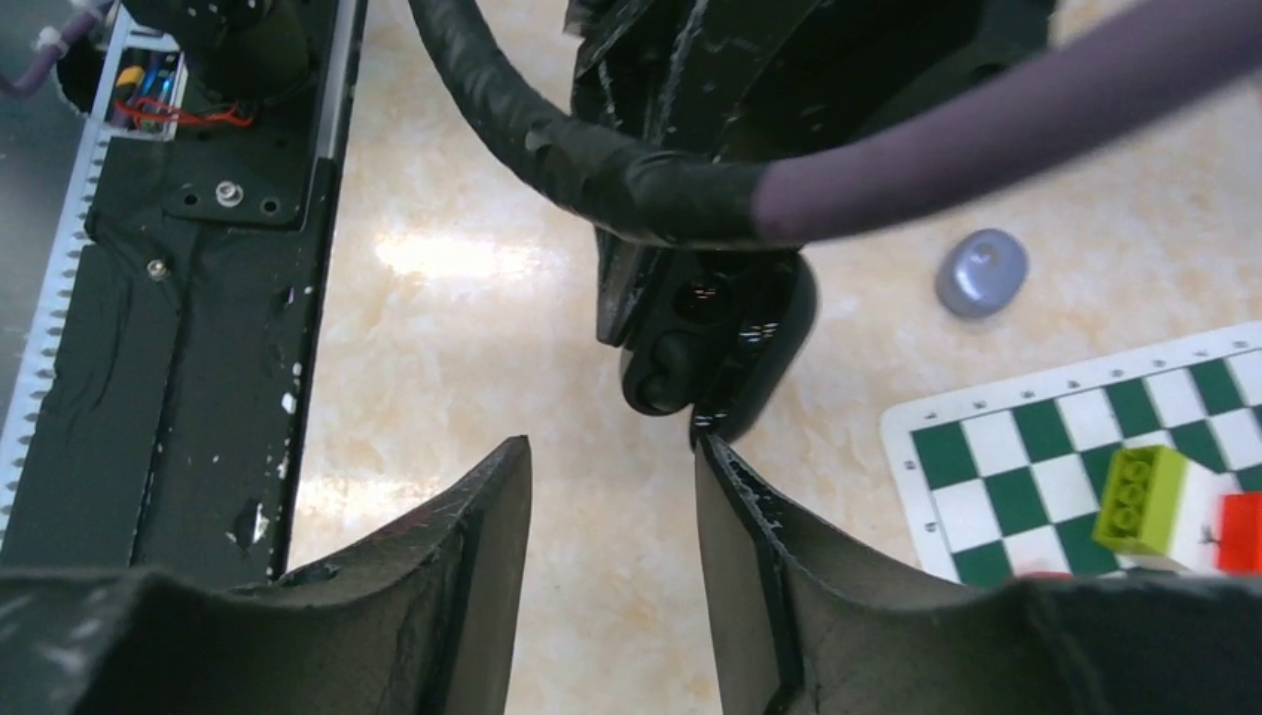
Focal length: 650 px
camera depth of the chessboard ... 40.6 cm
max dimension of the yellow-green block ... 6.8 cm
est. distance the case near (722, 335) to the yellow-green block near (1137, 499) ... 35.9 cm
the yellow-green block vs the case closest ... the case
